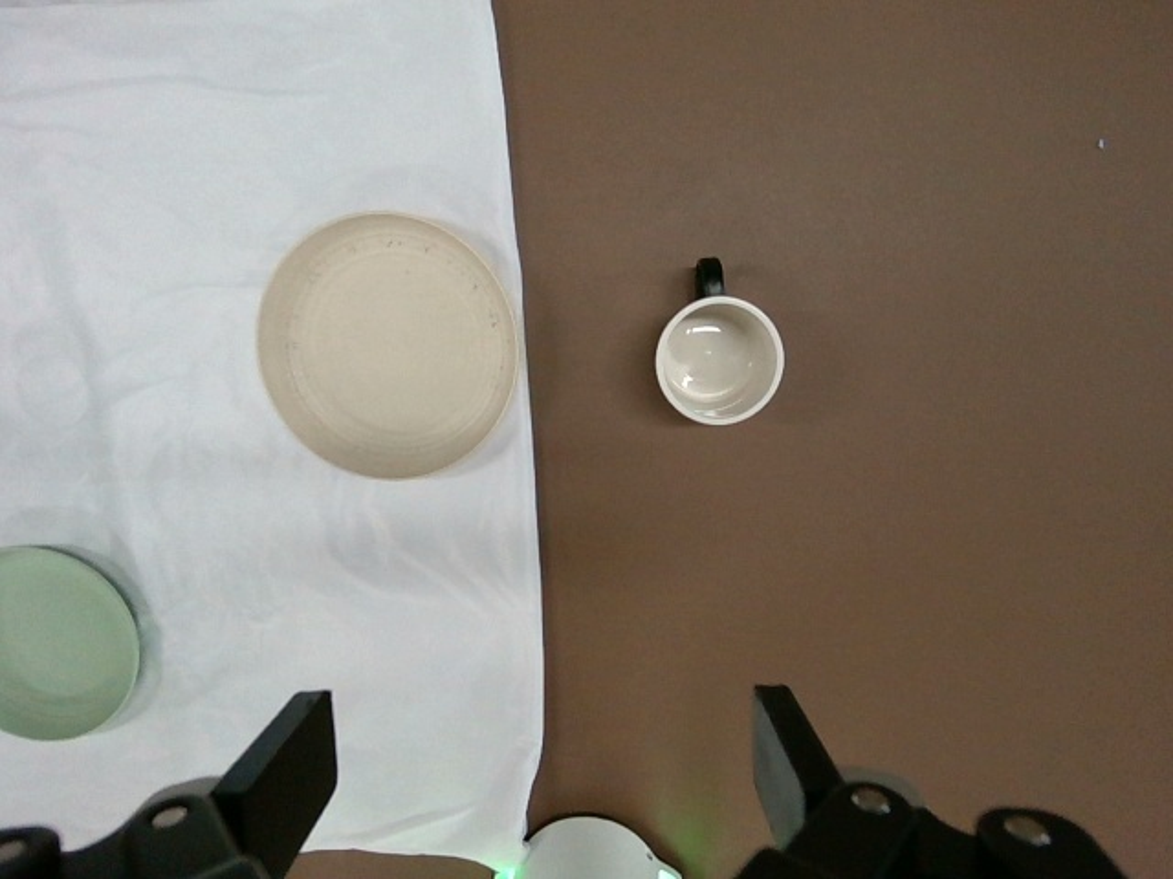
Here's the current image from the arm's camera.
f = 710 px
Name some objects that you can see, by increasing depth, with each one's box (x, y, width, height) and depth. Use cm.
1. white cloth: [0, 0, 543, 866]; 58.0 cm
2. white mug: [656, 258, 128, 167]; 58.3 cm
3. beige plate: [258, 212, 261, 266]; 58.9 cm
4. green plate: [0, 548, 139, 192]; 64.3 cm

